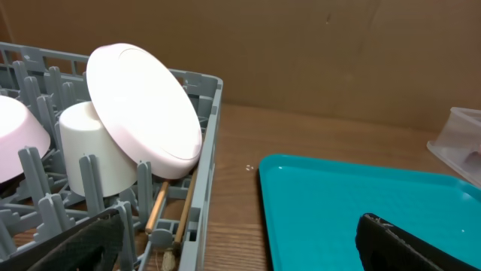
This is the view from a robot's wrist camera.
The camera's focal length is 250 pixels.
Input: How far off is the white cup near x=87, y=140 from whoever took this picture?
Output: about 8.8 inches
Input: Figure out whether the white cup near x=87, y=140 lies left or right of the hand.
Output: left
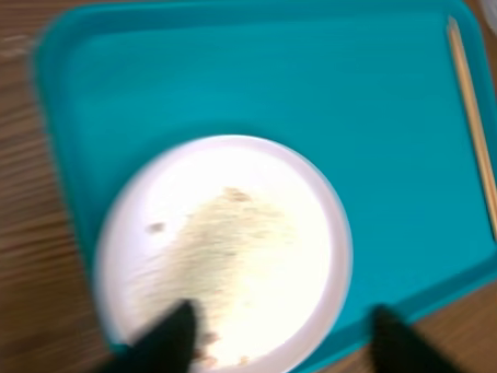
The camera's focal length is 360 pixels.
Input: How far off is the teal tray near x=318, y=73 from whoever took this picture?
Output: about 12.4 inches
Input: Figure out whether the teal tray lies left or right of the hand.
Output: right
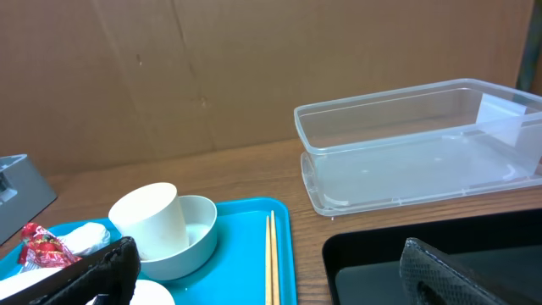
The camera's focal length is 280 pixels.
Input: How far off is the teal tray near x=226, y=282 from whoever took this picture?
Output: about 12.2 inches
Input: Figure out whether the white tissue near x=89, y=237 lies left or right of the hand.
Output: left
